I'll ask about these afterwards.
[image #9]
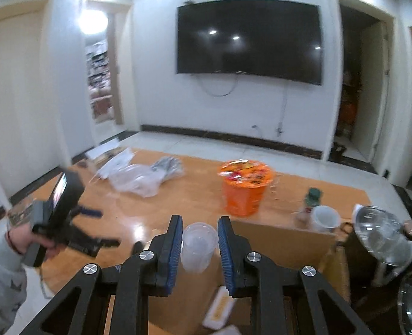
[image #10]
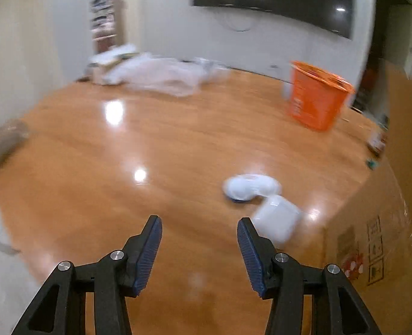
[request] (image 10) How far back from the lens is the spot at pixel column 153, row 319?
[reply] 0.11 m
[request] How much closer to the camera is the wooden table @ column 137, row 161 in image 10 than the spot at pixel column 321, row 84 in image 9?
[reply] 1.17 m
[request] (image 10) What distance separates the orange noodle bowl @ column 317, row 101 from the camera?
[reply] 0.28 m
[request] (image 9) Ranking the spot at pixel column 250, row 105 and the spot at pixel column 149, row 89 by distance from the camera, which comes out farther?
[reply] the spot at pixel column 149, row 89
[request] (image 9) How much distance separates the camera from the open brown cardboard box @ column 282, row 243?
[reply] 0.21 m
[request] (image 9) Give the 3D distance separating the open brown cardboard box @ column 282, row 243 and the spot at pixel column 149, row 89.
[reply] 2.49 m
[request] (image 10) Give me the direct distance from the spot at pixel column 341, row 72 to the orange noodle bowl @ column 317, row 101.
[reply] 1.73 m
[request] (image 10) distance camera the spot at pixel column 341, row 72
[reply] 1.28 m
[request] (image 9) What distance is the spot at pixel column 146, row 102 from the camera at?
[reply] 2.36 m
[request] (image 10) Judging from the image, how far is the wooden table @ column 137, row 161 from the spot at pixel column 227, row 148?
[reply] 0.12 m
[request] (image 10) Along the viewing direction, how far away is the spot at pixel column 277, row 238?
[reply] 0.14 m
